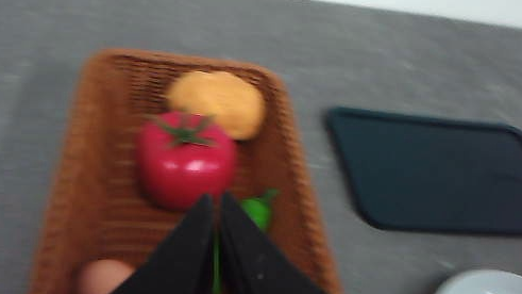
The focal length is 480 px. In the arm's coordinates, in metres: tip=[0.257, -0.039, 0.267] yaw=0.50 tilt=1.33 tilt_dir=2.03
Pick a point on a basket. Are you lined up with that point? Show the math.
Basket: pixel (71, 231)
Spot straight below the gripper: below the image
Gap right in the image ≈ -0.068 m
Gap up in the image ≈ 0.135 m
Image right, in the arm's axes = (cos(yaw), sin(yaw)) = (cos(0.50), sin(0.50)) = (0.878, 0.479)
Image up, in the arm's axes = (-sin(yaw), cos(yaw)) = (-0.479, 0.878)
Move = gap right × image right + gap up × image up = -0.068 × (0.878, 0.479) + 0.135 × (-0.479, 0.878) = (-0.124, 0.086) m
Goal = tip + move = (0.257, -0.039) + (-0.124, 0.086) = (0.133, 0.047) m
Length of the move = √((-0.124)² + 0.086²) = 0.151 m
Lined up (within 0.02 m)? 0.151 ≥ 0.02, so no
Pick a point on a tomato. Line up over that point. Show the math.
Tomato: pixel (185, 159)
Spot straight below the gripper: below the image
Gap right in the image ≈ 0.003 m
Gap up in the image ≈ 0.190 m
Image right, in the arm's axes = (cos(yaw), sin(yaw)) = (cos(0.50), sin(0.50)) = (0.878, 0.479)
Image up, in the arm's axes = (-sin(yaw), cos(yaw)) = (-0.479, 0.878)
Move = gap right × image right + gap up × image up = 0.003 × (0.878, 0.479) + 0.190 × (-0.479, 0.878) = (-0.088, 0.168) m
Goal = tip + move = (0.257, -0.039) + (-0.088, 0.168) = (0.169, 0.129) m
Length of the move = √((-0.088)² + 0.168²) = 0.190 m
Lined up already (within 0.02 m)? 0.190 ≥ 0.02, so no
